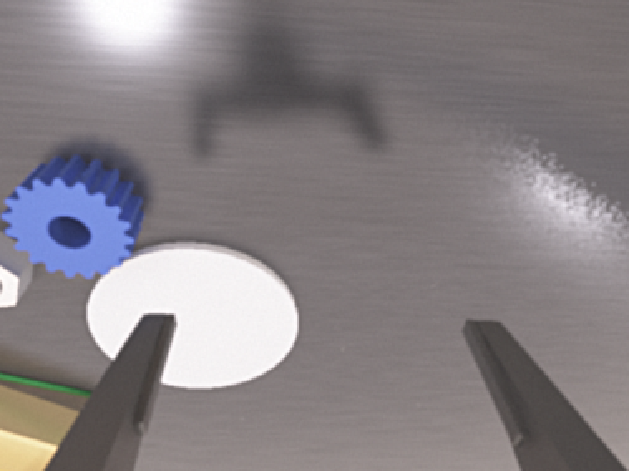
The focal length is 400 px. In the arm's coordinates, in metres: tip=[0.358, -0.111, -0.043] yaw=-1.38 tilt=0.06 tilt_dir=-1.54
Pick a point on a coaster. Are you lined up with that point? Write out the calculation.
Coaster: pixel (209, 305)
Going straight down, the gripper lands at: (302, 212)
Offset right in the image ≈ -0.037 m
Offset up in the image ≈ -0.045 m
Image right, in the arm's axes = (cos(yaw), sin(yaw)) = (cos(-1.38), sin(-1.38)) = (0.190, -0.982)
Image up, in the arm's axes = (-sin(yaw), cos(yaw)) = (0.982, 0.190)
Move = offset right · image right + offset up · image up = -0.037 · (0.190, -0.982) + (-0.045) · (0.982, 0.190) = (-0.051, 0.028) m
Goal = tip + move = (0.358, -0.111) + (-0.051, 0.028) = (0.307, -0.083) m
Distance to move = √((-0.051)² + 0.028²) = 0.058 m
Lined up (within 0.02 m)? 0.058 ≥ 0.02, so no
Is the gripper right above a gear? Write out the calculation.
Gear: pixel (83, 201)
Going straight down, the gripper lands at: (302, 212)
Offset right in the image ≈ -0.070 m
Offset up in the image ≈ 0.017 m
Image right, in the arm's axes = (cos(yaw), sin(yaw)) = (cos(-1.38), sin(-1.38)) = (0.190, -0.982)
Image up, in the arm's axes = (-sin(yaw), cos(yaw)) = (0.982, 0.190)
Move = offset right · image right + offset up · image up = -0.070 · (0.190, -0.982) + 0.017 · (0.982, 0.190) = (0.003, 0.072) m
Goal = tip + move = (0.358, -0.111) + (0.003, 0.072) = (0.361, -0.039) m
Distance to move = √(0.003² + 0.072²) = 0.072 m
Lined up (within 0.02 m)? 0.072 ≥ 0.02, so no
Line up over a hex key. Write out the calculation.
Hex key: pixel (17, 378)
Going straight down, the gripper lands at: (302, 212)
Offset right in the image ≈ -0.138 m
Offset up in the image ≈ -0.096 m
Image right, in the arm's axes = (cos(yaw), sin(yaw)) = (cos(-1.38), sin(-1.38)) = (0.190, -0.982)
Image up, in the arm's axes = (-sin(yaw), cos(yaw)) = (0.982, 0.190)
Move = offset right · image right + offset up · image up = -0.138 · (0.190, -0.982) + (-0.096) · (0.982, 0.190) = (-0.120, 0.117) m
Goal = tip + move = (0.358, -0.111) + (-0.120, 0.117) = (0.238, 0.006) m
Distance to move = √((-0.120)² + 0.117²) = 0.168 m
Lined up already (within 0.02 m)? 0.168 ≥ 0.02, so no
